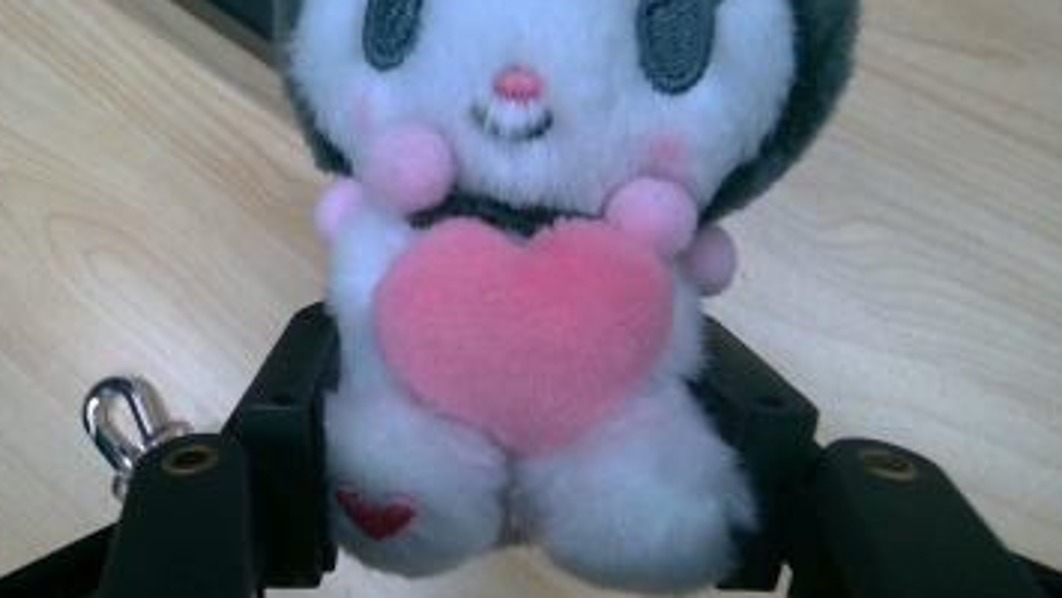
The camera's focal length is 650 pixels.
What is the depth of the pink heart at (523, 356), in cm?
6.3
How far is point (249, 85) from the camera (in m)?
0.232
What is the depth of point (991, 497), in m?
0.185
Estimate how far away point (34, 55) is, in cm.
24.5
